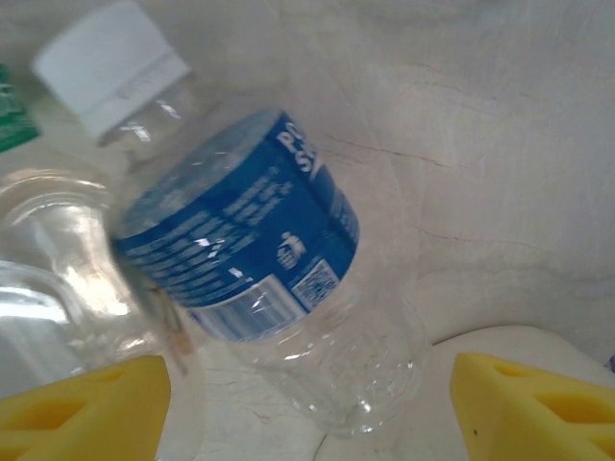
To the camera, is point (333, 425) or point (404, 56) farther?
point (333, 425)

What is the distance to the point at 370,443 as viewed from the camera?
20.3cm

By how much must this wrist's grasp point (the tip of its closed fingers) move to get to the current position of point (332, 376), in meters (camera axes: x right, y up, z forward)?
(0.015, -0.047, 0.120)

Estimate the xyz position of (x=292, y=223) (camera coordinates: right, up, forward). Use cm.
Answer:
(-0.3, 0.2, 9.5)

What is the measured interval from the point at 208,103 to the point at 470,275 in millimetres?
163

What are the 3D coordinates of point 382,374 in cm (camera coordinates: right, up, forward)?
(4.8, -8.5, 22.4)

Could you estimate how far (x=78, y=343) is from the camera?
0.162 metres

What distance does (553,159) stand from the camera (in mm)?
191

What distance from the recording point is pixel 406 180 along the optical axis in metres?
0.172

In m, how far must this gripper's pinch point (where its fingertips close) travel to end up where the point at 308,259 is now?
0.029

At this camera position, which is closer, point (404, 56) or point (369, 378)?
point (404, 56)

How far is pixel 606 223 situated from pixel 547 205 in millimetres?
54

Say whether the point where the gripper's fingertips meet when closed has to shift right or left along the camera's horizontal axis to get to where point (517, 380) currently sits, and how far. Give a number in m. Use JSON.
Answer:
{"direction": "right", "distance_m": 0.041}

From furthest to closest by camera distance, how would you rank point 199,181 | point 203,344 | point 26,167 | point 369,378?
point 369,378
point 203,344
point 26,167
point 199,181

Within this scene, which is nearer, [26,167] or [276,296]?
[276,296]

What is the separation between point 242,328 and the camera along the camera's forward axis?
108 millimetres

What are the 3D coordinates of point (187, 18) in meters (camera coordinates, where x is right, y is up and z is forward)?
(-0.038, 0.070, 0.123)

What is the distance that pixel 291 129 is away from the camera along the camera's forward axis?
10.1 centimetres

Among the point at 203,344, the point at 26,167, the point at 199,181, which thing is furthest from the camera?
the point at 203,344

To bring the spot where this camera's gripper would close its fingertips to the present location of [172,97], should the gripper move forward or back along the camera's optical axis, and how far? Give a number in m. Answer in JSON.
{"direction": "forward", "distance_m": 0.039}

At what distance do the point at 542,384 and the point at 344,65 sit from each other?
0.121m

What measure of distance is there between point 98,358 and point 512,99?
220 millimetres

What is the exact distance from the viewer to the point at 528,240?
8.30 inches

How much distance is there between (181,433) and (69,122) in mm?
163

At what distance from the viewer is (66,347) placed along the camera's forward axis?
0.528 ft

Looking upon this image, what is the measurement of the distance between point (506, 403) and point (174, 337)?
0.472 feet

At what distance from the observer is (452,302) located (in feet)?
0.705
